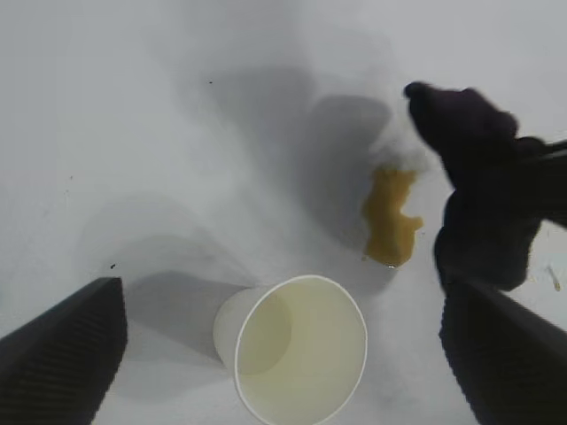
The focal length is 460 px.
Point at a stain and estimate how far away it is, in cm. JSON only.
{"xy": [390, 222], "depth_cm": 35.9}
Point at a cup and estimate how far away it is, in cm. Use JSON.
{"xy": [297, 355], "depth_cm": 29.1}
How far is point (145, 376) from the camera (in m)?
0.276
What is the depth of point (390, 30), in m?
0.381
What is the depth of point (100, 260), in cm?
27.4
